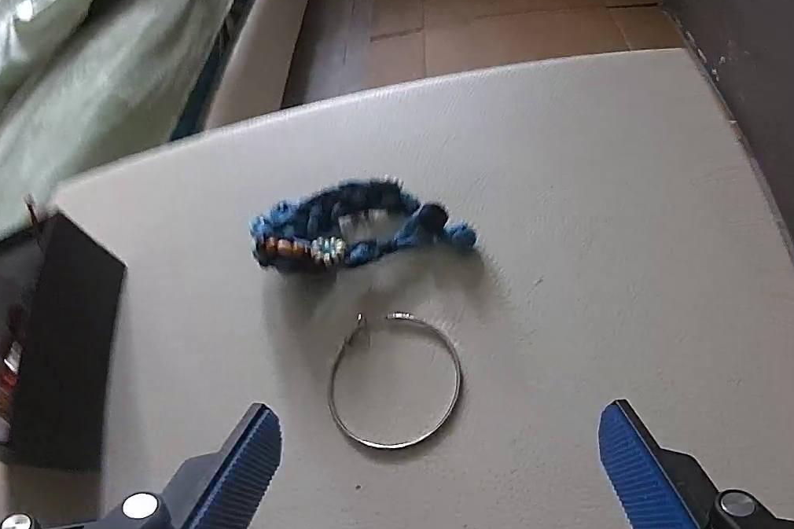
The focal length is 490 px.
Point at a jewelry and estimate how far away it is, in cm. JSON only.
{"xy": [398, 320], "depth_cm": 18.8}
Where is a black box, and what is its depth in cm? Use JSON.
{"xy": [67, 277], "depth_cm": 18.4}
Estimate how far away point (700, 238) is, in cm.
17.3
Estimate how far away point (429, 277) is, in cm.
19.3
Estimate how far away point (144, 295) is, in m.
0.222
